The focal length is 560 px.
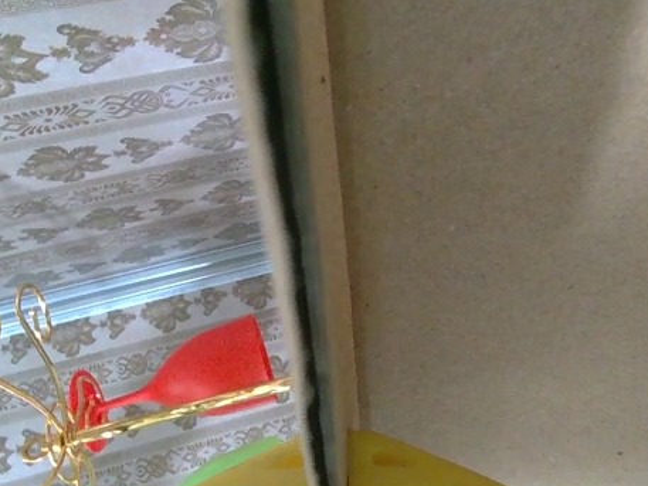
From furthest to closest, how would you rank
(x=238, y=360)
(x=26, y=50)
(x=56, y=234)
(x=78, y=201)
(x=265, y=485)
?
(x=56, y=234) > (x=78, y=201) > (x=238, y=360) > (x=26, y=50) > (x=265, y=485)

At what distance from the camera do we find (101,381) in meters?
0.775

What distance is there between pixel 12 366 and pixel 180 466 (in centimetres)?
27.4

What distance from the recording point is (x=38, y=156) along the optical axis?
44.1cm

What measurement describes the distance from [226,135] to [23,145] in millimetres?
160

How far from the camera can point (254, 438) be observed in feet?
2.538

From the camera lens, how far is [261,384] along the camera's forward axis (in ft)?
1.415

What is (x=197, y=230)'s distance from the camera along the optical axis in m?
0.708

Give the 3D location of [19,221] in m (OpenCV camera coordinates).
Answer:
(-0.299, -0.021, 0.544)

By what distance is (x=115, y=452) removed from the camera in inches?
29.62

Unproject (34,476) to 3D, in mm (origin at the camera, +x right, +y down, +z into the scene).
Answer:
(-386, 312, 735)

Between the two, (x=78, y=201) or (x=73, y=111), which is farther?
(x=78, y=201)

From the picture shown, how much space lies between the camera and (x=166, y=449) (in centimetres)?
75.9

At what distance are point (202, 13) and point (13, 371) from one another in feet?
2.113

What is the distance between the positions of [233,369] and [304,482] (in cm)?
42.5

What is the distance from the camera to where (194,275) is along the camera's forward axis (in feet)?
2.647

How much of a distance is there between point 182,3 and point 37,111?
13.9 centimetres

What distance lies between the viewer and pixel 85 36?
32.9 centimetres

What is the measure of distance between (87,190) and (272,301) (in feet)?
1.195

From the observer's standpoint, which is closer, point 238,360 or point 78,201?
point 238,360

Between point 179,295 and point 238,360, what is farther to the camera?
point 179,295

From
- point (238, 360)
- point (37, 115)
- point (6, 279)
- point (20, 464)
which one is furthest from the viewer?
point (20, 464)

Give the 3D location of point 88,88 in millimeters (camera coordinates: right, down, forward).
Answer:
(-160, -105, 377)
